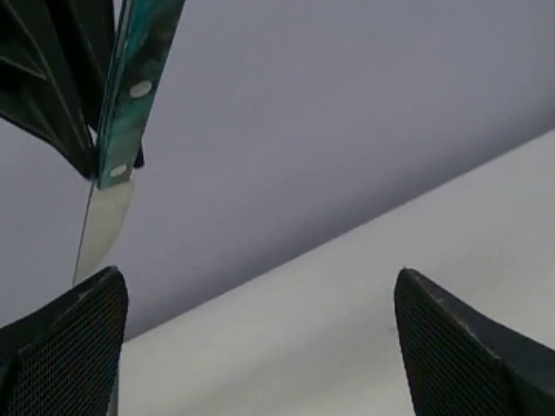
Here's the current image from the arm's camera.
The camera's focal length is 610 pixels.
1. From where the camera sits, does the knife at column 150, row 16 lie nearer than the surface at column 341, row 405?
Yes.
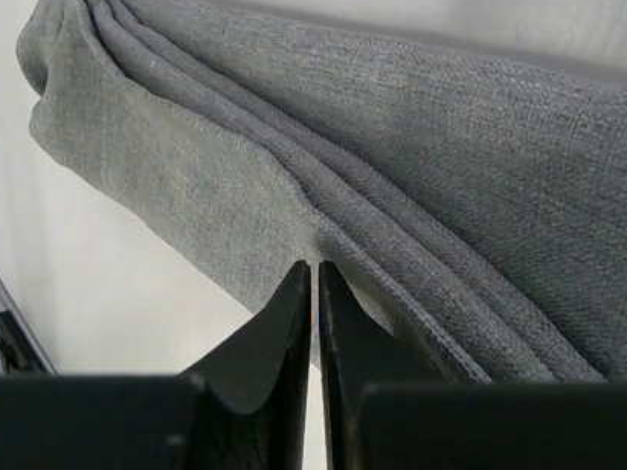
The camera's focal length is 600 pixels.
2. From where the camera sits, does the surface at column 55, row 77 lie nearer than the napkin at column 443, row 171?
No.
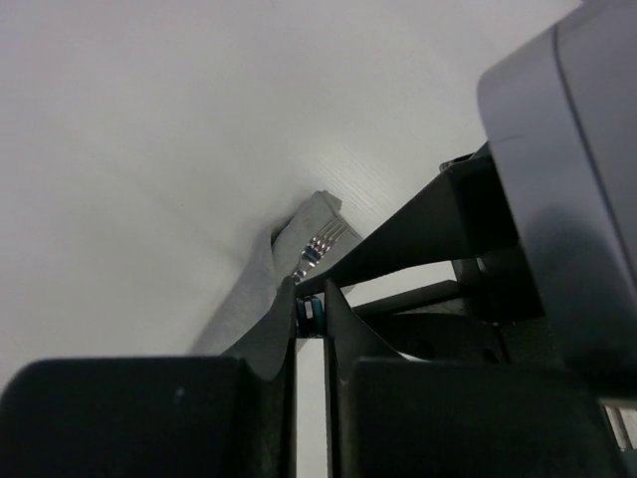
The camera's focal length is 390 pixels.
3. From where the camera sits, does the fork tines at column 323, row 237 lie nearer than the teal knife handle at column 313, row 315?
No.
